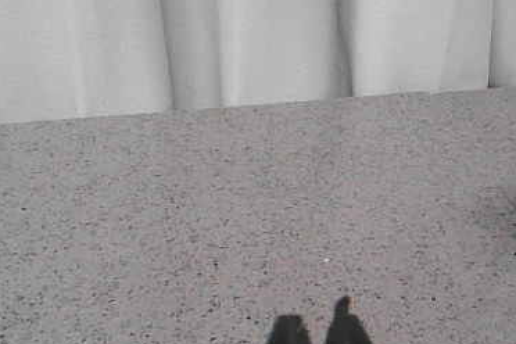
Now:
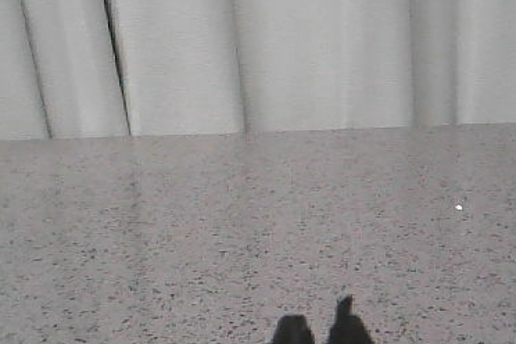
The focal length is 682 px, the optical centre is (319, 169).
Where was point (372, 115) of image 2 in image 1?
[116, 106]
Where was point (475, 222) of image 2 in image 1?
[222, 316]
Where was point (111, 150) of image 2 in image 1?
out of view
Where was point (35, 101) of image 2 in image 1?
out of view
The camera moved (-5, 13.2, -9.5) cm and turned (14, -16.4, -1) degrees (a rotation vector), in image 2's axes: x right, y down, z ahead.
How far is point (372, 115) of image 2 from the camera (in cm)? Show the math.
Same point in image 1: (116, 106)
Lens distortion: small
With the camera's turn undone = (116, 106) rotated by (-14, 16.4, 1) degrees = (317, 272)
Disparity in y = 272 - 115 = 157 px
Pixels from centre = 272 - 169 = 103 px
Depth = (focal length · move down - pixels from centre · move ahead) / disparity = (682 · 13.2 - 103 · (-9.5)) / 157 = (9002.4 - (-978.5)) / 157 = 9980.9 / 157 = 63.6 cm
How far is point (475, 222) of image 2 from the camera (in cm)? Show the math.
Same point in image 1: (222, 316)
Lens distortion: small
With the camera's turn undone = (222, 316) rotated by (-14, 16.4, 1) degrees = (415, 505)
Disparity in y = 505 - 222 = 283 px
Pixels from centre = 505 - 169 = 336 px
Depth = (focal length · move down - pixels from centre · move ahead) / disparity = (682 · 13.2 - 336 · (-9.5)) / 283 = (9002.4 - (-3192)) / 283 = 12194.4 / 283 = 43.1 cm
